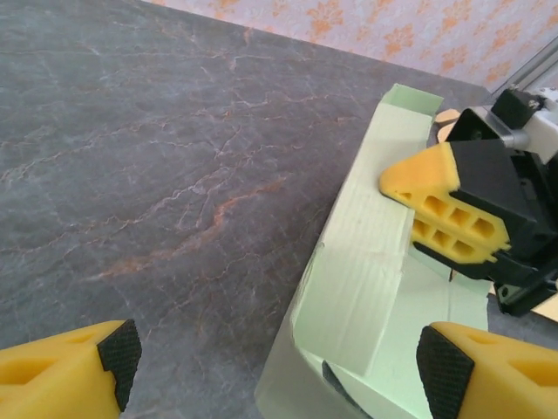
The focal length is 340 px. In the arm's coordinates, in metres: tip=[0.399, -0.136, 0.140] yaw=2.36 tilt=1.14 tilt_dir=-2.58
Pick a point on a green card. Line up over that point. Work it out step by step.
Green card: at (359, 284)
Where the gripper would land: (178, 399)
Error right in the picture ≈ 0.047 m
Error up in the picture ≈ 0.034 m
Picture right, in the arm's axes = (cos(yaw), sin(yaw)) = (cos(2.36), sin(2.36)) = (-0.710, 0.704)
Picture up, in the arm's axes = (-sin(yaw), cos(yaw)) = (-0.704, -0.710)
Move = error right × picture right + error up × picture up = 0.047 × (-0.710, 0.704) + 0.034 × (-0.704, -0.710) = (-0.057, 0.009) m
New position = tip + move = (0.399, -0.136) + (-0.057, 0.009) = (0.342, -0.127) m
Distance to move = √((-0.057)² + 0.009²) = 0.058 m
Lined up before moving (within 0.02 m)? 0.058 ≥ 0.02, so no
